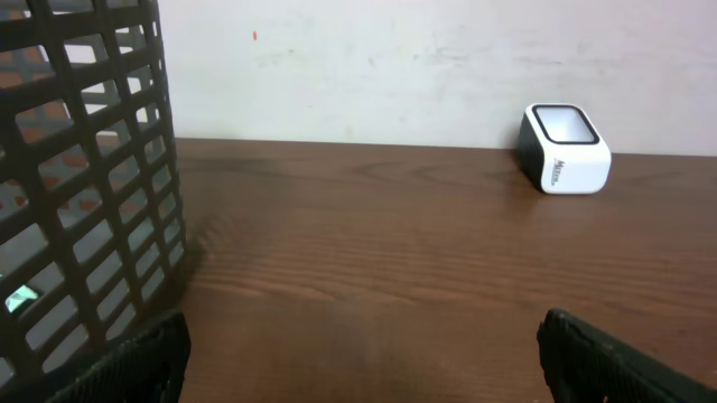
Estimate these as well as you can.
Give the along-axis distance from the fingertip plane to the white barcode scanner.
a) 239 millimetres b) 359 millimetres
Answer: b)
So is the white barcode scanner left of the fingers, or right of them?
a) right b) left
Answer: a)
